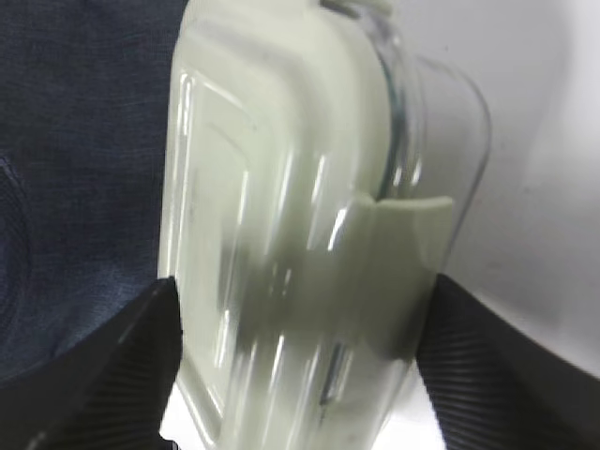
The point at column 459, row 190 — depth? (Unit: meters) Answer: 0.134 meters
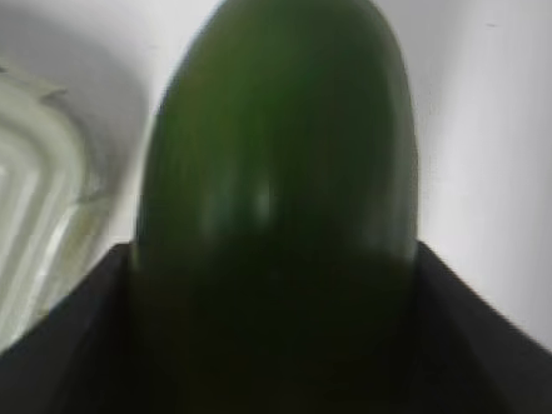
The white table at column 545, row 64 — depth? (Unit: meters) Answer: 0.241 meters
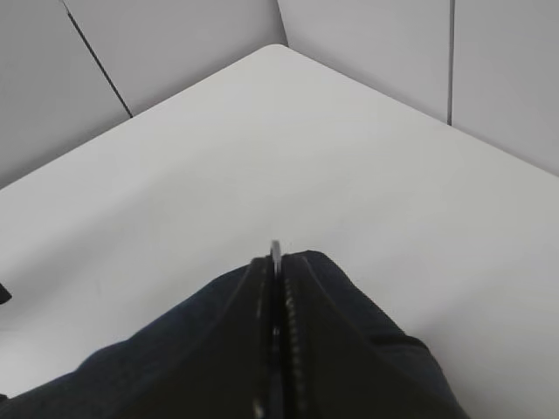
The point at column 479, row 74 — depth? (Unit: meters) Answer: 0.445 meters
